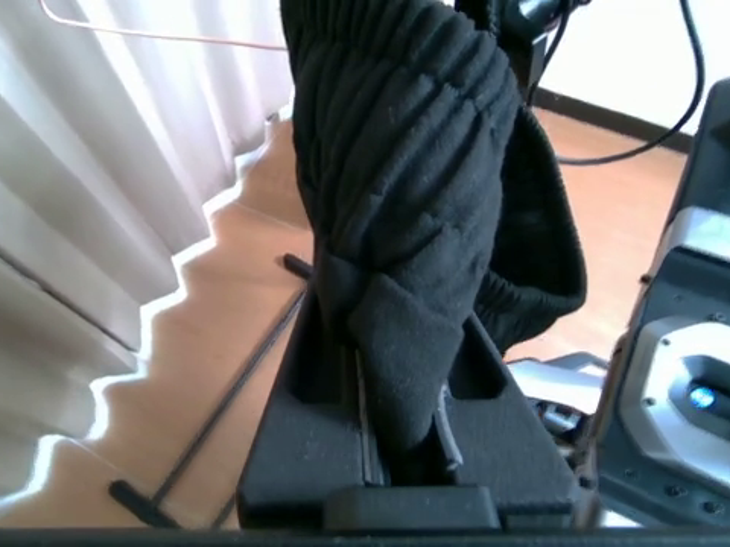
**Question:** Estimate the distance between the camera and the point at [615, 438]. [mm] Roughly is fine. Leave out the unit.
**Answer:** 444

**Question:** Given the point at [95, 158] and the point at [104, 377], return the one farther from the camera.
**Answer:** point at [104, 377]

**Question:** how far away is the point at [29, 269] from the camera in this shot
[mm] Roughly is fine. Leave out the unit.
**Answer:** 1038

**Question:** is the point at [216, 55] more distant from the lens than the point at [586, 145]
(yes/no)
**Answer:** No

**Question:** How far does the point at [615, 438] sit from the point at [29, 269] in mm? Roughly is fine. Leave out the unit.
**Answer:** 1125

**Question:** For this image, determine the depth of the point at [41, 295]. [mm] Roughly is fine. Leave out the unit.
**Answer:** 1085

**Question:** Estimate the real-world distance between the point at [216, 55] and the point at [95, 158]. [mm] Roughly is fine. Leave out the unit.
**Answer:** 415

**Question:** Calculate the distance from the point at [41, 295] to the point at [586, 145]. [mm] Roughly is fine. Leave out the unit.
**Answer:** 1729

